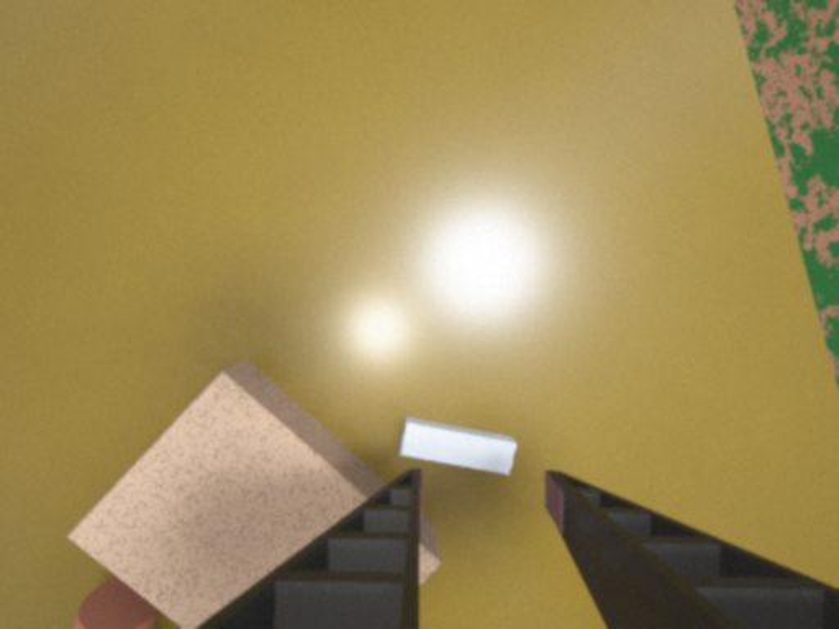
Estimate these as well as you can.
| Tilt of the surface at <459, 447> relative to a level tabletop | 0° |
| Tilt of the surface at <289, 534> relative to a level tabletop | 0° |
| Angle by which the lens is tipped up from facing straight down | 5° |
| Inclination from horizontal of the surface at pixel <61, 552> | 0° |
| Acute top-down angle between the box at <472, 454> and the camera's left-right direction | 12° |
